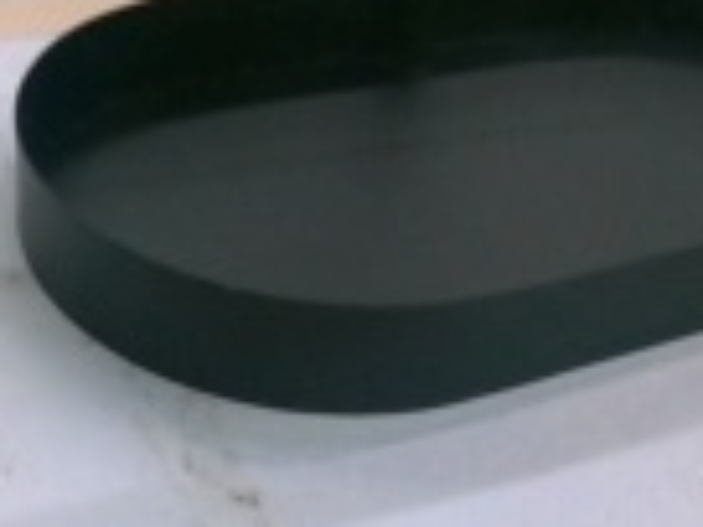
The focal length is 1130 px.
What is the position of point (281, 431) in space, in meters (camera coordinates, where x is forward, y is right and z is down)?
(0.236, -0.015, 0.035)

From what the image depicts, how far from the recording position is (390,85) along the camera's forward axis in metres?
0.366

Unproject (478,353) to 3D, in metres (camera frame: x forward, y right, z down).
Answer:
(0.244, 0.026, 0.019)

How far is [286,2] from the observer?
0.347 meters

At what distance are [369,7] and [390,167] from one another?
65mm

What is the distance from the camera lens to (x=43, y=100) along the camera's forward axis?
11.58 inches

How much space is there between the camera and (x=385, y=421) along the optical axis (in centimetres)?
24.2

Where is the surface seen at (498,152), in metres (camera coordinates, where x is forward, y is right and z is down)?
(0.341, 0.043, -0.033)

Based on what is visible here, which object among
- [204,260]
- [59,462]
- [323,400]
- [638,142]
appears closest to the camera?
[59,462]

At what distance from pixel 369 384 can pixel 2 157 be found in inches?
5.24

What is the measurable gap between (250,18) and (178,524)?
18.1 centimetres

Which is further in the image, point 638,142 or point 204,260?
point 638,142

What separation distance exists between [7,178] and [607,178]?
6.80 inches

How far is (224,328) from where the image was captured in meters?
0.230

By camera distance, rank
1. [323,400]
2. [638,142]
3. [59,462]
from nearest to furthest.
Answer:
[59,462] < [323,400] < [638,142]

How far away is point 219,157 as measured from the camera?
317 mm

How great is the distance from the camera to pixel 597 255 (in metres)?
0.304

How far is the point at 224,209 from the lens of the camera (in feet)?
0.977

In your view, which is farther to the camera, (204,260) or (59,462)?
(204,260)

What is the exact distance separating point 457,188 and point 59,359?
0.129 m

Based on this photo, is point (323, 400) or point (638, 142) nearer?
point (323, 400)

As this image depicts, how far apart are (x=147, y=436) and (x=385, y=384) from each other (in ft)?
0.168

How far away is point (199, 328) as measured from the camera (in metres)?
0.232
